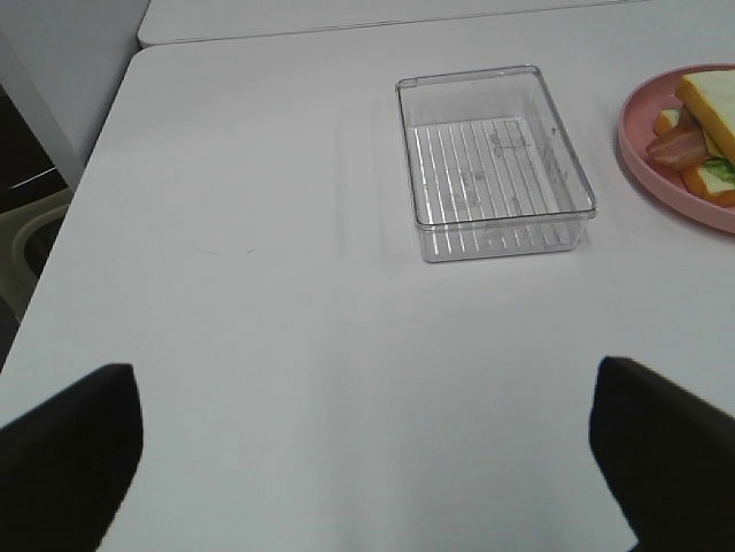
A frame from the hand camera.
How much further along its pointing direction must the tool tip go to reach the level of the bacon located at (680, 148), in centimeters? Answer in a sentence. Looking down the gripper's axis, the fingertips are behind the bacon located at (680, 148) by 35.9 cm.
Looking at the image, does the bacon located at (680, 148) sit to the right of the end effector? yes
